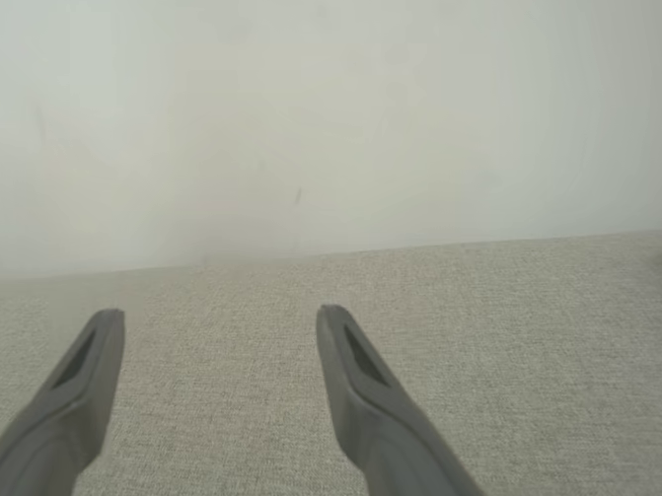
<question>How much distance separates the camera from point 570,77?</question>
<answer>Approx. 0.454 metres</answer>
<question>From this vantage point, how far off is point 542,329?</question>
<answer>Approx. 0.245 metres</answer>
<question>Quick one: depth of point 607,194?</question>
<answer>Approx. 0.488 metres</answer>
<question>How far away from the viewer does point 656,346 sit?</question>
<answer>Approx. 0.227 metres</answer>
<question>nearer the camera? point 135,78 or point 641,466</question>
<answer>Point 641,466</answer>
<question>Not the pixel distance, the real one: how far is point 542,329 from point 656,346?</question>
<answer>Approx. 0.044 metres</answer>
<question>Depth estimate for point 20,245, please.</question>
<answer>Approx. 0.551 metres</answer>
